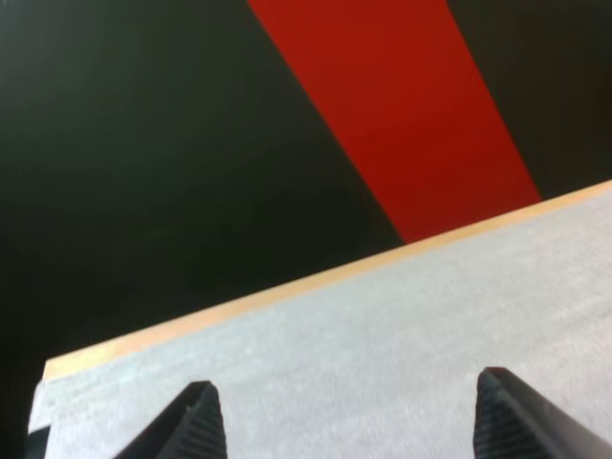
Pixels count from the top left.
estimated depth of point [331, 86] - 95.8 cm
point [74, 35] depth (from camera) - 81.7 cm
nearer the camera, point [251, 384] or point [331, 68] - point [251, 384]
camera range gap point [377, 120] over point [88, 414] - 37.9 cm
point [398, 205] range from camera - 111.3 cm
est. distance point [331, 86] to point [251, 384] - 53.3 cm
